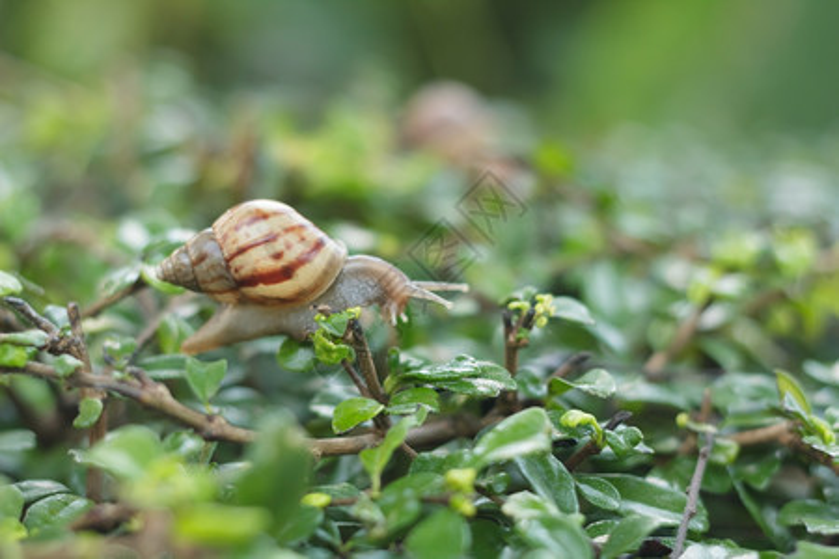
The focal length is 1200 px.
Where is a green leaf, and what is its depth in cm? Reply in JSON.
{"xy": [651, 500], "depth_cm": 23.8}
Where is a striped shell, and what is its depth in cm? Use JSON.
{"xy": [258, 258], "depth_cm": 25.2}
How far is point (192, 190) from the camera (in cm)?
37.6
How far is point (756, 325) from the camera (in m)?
0.325
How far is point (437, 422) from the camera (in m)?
0.252
